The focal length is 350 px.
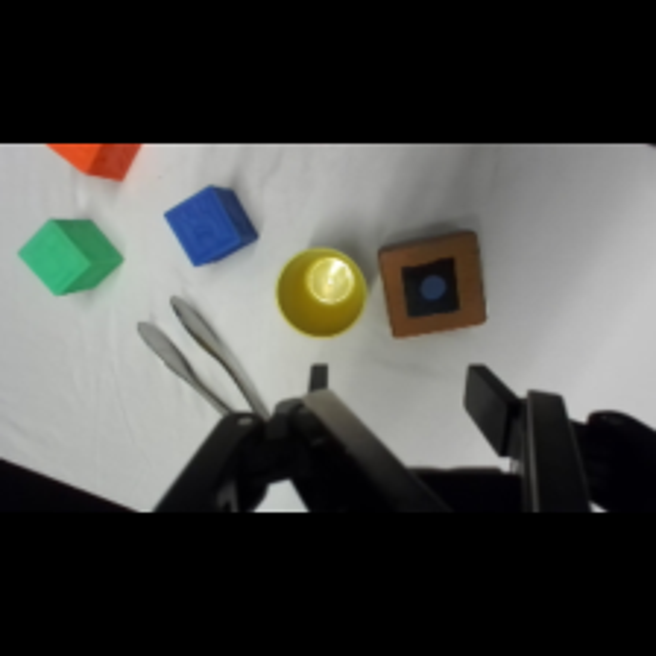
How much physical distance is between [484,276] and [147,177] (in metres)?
0.362

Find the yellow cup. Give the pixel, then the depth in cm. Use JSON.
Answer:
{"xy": [323, 291], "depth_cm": 37.7}

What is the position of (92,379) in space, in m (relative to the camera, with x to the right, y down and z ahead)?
(-0.294, 0.058, 0.439)

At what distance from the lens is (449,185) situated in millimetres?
340

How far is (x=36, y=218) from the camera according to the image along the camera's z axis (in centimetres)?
39.4

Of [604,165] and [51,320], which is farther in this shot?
[51,320]

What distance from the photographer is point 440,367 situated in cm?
38.7

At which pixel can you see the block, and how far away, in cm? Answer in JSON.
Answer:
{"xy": [431, 282], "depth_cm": 32.9}

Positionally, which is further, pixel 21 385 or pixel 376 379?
pixel 21 385

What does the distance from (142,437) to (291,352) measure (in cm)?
23.1

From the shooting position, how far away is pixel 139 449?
45.7 centimetres

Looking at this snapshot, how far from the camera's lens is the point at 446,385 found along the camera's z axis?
1.284 feet

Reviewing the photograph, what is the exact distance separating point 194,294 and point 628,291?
1.464 feet

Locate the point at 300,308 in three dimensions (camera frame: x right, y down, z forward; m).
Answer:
(-0.028, -0.023, 0.347)

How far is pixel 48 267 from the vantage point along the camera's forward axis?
353 millimetres

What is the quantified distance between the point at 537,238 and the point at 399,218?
5.28 inches

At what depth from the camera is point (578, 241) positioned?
341 millimetres

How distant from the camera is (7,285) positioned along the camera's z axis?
0.419 meters

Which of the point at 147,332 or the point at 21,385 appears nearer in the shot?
the point at 147,332
